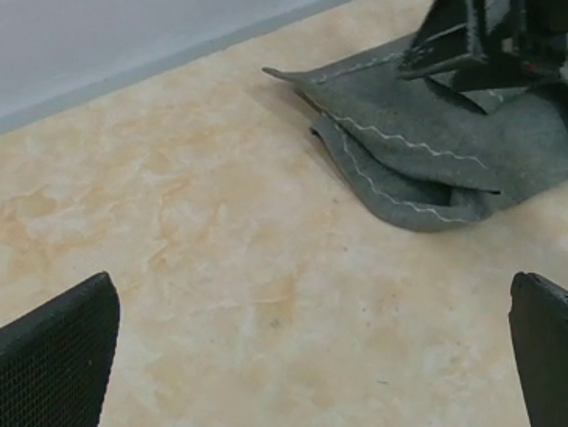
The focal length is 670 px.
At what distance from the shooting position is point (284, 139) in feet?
1.92

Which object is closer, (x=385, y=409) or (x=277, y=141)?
(x=385, y=409)

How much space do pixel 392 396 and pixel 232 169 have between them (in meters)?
0.23

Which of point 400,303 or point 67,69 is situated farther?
point 67,69

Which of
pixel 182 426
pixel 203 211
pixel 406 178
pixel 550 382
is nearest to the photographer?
pixel 550 382

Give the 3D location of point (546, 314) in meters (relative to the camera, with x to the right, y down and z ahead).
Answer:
(0.049, 0.019, 0.123)

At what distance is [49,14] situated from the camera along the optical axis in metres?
0.54

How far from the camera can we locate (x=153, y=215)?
518 mm

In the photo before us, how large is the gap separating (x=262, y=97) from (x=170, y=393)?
0.956ft

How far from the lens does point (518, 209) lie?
1.857 feet

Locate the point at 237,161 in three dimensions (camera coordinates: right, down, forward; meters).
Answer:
(-0.038, -0.044, 0.563)

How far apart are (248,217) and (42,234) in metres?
0.15

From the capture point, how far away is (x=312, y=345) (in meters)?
0.46

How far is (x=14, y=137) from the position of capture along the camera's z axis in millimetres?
549

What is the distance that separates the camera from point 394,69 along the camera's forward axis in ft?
2.15

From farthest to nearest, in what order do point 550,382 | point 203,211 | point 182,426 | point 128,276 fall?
point 203,211, point 128,276, point 182,426, point 550,382

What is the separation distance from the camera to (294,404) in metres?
0.44

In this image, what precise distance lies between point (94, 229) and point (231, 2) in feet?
0.94

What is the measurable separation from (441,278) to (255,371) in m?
0.16

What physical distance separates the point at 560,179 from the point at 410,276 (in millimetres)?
178

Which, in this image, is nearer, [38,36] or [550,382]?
[550,382]

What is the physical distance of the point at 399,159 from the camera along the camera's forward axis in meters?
0.56

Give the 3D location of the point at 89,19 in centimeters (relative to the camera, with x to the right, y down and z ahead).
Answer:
(-16.3, -16.4, 57.1)
